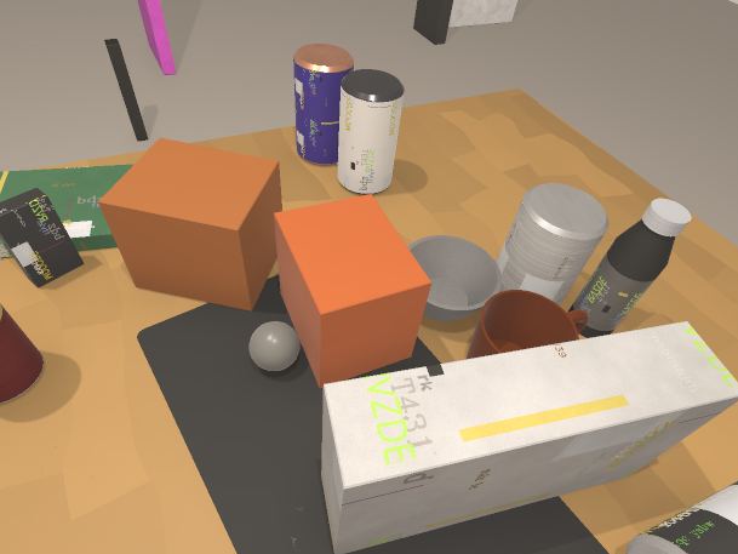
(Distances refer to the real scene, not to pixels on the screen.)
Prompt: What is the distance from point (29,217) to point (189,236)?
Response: 135 millimetres

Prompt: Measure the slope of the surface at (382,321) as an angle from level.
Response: 90 deg

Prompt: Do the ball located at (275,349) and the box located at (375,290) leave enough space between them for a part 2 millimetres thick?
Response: yes

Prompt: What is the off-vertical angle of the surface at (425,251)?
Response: 22 deg

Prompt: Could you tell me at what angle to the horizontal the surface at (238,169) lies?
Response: 0 deg

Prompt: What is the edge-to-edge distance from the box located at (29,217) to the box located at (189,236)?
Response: 58 millimetres

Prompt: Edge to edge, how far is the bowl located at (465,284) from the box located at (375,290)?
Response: 11 millimetres

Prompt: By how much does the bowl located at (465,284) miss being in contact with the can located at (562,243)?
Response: 7 millimetres

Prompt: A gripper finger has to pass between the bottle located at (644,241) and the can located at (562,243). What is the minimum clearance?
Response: 10 millimetres

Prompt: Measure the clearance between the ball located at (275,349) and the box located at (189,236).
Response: 37 millimetres

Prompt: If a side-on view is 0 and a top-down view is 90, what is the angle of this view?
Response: 47 deg

